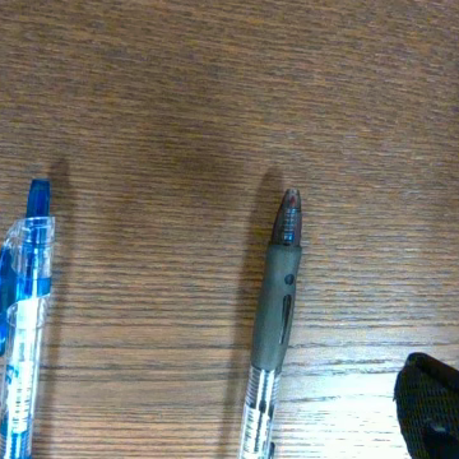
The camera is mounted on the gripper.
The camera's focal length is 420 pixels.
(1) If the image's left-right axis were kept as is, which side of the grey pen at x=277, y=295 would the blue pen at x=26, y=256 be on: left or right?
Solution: left
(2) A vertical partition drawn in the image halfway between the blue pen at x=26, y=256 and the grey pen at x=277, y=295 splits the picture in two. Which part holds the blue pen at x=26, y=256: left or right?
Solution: left
